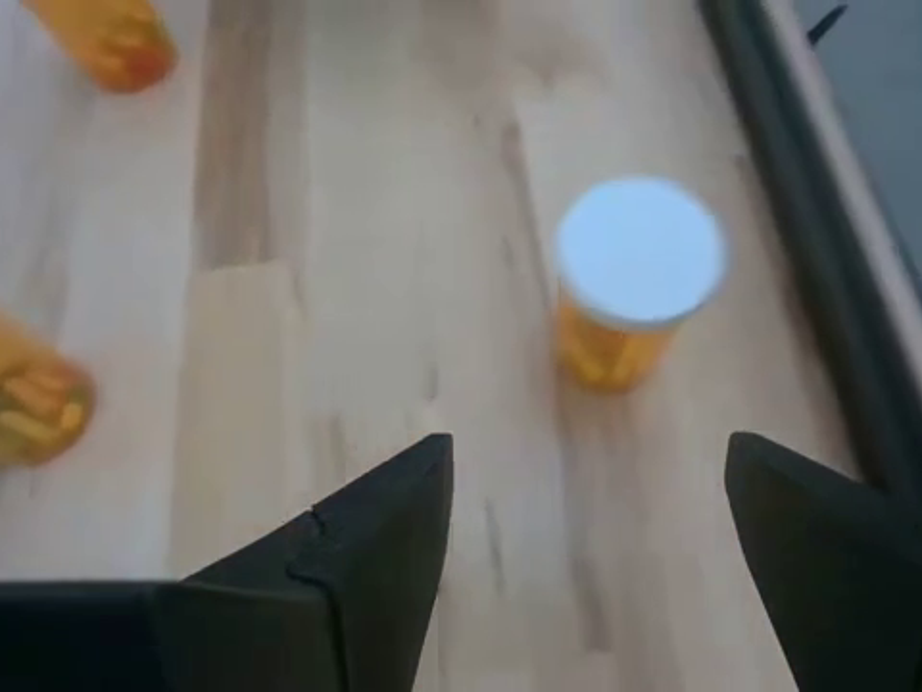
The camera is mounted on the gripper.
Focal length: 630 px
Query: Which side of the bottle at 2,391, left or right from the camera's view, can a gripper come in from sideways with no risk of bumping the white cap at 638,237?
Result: left
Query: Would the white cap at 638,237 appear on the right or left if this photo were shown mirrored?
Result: left
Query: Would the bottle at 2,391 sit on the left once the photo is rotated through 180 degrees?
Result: no
